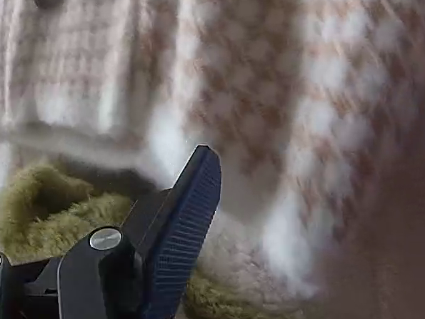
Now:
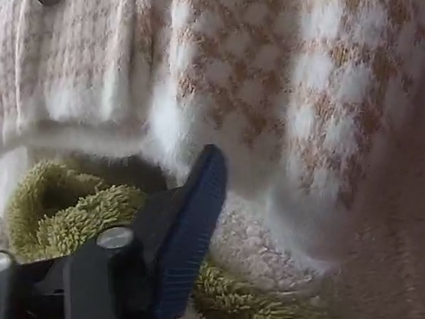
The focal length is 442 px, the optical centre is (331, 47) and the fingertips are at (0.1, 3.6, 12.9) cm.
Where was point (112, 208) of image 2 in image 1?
[106, 216]
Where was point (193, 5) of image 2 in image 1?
[202, 39]
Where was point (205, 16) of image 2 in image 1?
[213, 51]
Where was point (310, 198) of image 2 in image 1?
[307, 231]
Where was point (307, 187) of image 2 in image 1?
[305, 222]
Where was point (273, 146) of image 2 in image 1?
[271, 178]
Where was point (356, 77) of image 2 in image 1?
[355, 128]
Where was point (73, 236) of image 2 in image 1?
[67, 241]
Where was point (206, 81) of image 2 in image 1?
[212, 114]
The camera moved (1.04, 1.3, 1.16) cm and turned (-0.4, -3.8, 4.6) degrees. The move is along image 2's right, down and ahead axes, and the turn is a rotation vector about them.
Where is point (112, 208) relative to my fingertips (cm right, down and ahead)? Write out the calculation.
Match in image 1: (106, 216)
Lens distortion: significant, but it mostly cancels in the depth
With the camera's turn undone = (106, 216) rotated by (0.4, 3.8, -4.6) degrees = (156, 223)
Shift in x = 156 - 112 = 44 px
Pixels from centre = 156 - 331 = -175 px
Depth = (focal length * move right - pixels from centre * move ahead) / shift = (442 * 1.04 - (-175) * 1.16) / 44 = (459.68 - (-203)) / 44 = 662.68 / 44 = 15.1 cm
Right of the camera ~ -8.7 cm
Down from the camera ~ 6.4 cm
Offset = (right, down, depth) - fingertips = (-8.7, 6.4, 15.1) - (0.1, 3.6, 12.9) = (-8.8, 2.8, 2.2) cm
If I closed now, would that point be between the fingertips? no
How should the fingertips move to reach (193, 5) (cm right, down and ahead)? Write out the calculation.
Match in image 1: (202, 39)
Lens distortion: small
With the camera's turn undone = (202, 39) rotated by (0.4, 3.8, -4.6) degrees = (233, 45)
Shift in x = 233 - 193 = 40 px
Pixels from centre = 233 - 331 = -98 px
Depth = (focal length * move right - pixels from centre * move ahead) / shift = (442 * 1.04 - (-98) * 1.16) / 40 = (459.68 - (-113.68)) / 40 = 573.36 / 40 = 14.3 cm
Right of the camera = (x - centre x) * depth / focal length = (193 - 331) * 14.3 / 442 = -4.5 cm
Down from the camera = (y - centre y) * depth / focal length = (5 - 47) * 14.3 / 442 = -1.4 cm
Offset = (right, down, depth) - fingertips = (-4.5, -1.4, 14.3) - (0.1, 3.6, 12.9) = (-4.6, -5.0, 1.4) cm
If I closed now, would that point be between the fingertips? no
